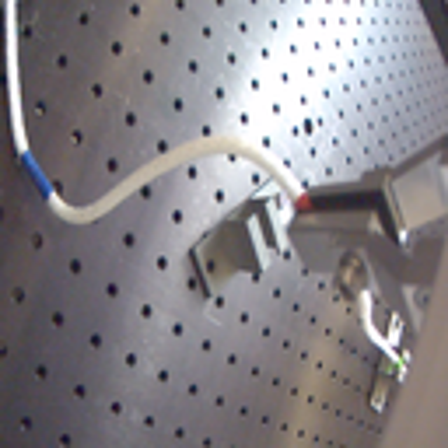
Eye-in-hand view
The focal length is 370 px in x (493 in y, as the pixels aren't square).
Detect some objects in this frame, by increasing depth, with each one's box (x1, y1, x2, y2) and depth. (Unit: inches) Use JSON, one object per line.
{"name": "metal bracket", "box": [189, 182, 290, 298], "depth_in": 9.4}
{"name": "metal bracket", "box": [371, 312, 406, 413], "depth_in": 15.2}

